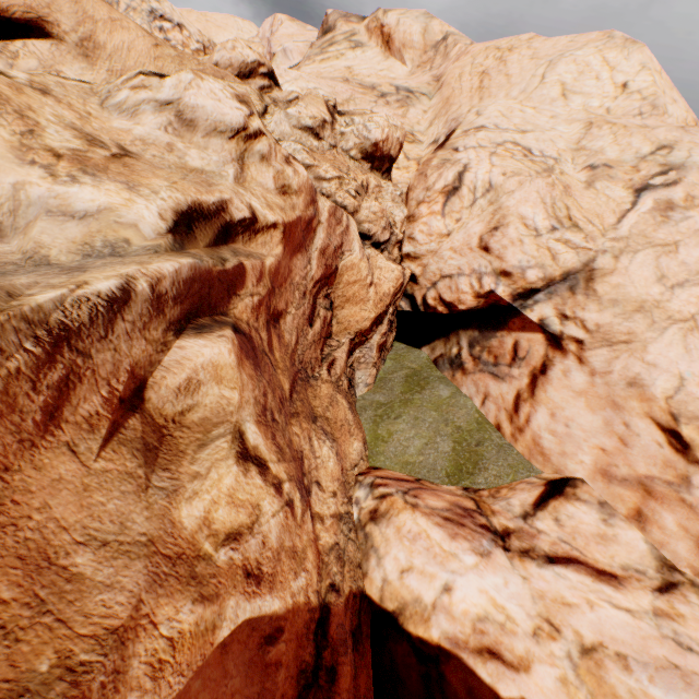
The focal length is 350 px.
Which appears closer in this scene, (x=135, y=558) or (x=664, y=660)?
(x=135, y=558)

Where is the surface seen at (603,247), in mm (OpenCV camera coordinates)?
(7896, -3175, 10867)

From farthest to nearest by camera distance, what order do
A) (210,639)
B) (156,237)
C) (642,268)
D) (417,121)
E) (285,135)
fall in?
(417,121), (285,135), (642,268), (156,237), (210,639)

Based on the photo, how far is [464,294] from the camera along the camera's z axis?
13445 mm

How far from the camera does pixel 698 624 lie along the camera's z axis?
768 centimetres

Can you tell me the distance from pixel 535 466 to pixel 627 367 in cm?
414

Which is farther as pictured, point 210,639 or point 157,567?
point 210,639

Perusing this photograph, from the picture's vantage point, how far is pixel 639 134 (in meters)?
12.5

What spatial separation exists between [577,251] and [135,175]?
39.1 ft

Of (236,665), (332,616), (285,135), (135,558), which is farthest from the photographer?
(285,135)

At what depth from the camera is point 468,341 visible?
14.9 m

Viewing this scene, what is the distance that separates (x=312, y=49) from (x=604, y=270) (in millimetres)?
31967

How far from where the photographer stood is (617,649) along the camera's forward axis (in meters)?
7.19

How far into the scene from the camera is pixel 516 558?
8.84 m

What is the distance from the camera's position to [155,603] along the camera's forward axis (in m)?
3.02

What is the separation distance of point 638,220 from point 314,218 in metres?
10.1

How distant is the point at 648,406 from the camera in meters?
9.29

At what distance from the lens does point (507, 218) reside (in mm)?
12266

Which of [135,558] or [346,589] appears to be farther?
[346,589]

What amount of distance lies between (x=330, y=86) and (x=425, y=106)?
613 centimetres

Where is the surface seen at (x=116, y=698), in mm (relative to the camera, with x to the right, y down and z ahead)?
(-1658, 2480, 2484)

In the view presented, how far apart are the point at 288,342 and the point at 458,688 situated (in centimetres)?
769

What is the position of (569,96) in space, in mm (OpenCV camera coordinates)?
(9942, -11422, 15789)
